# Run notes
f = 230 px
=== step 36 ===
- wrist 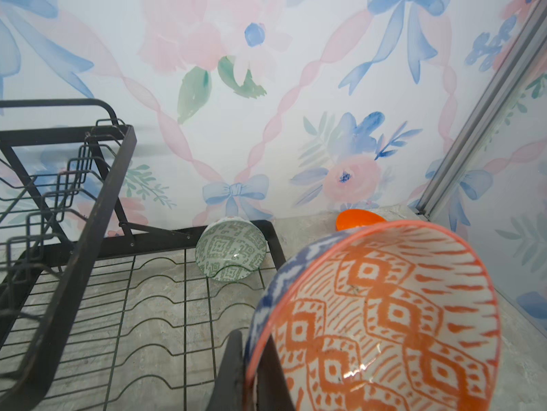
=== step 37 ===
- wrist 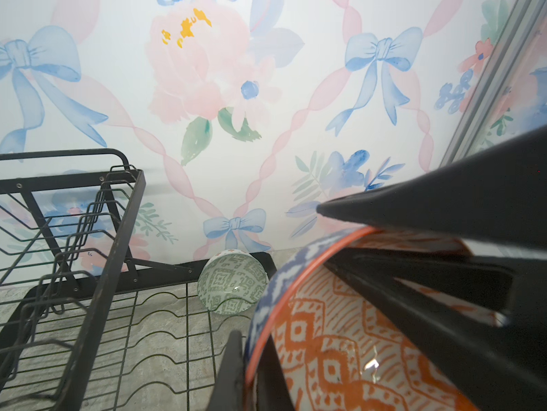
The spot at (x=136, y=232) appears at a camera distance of 45 centimetres.
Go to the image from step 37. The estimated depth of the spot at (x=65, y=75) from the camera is 30 centimetres.
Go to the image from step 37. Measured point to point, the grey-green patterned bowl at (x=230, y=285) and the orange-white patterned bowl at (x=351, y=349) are 33 centimetres apart.
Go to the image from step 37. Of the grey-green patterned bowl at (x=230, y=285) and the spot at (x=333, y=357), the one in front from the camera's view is the spot at (x=333, y=357).
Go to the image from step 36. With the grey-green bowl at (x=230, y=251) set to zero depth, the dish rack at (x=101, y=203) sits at -26 centimetres.
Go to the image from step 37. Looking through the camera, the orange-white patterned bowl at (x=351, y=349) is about 13 centimetres away.
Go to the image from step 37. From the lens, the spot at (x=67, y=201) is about 38 centimetres away.
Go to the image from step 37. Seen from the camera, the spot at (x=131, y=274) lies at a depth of 37 centimetres.
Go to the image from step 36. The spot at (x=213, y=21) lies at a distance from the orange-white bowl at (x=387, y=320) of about 38 centimetres.
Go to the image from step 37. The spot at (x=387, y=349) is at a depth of 13 centimetres.
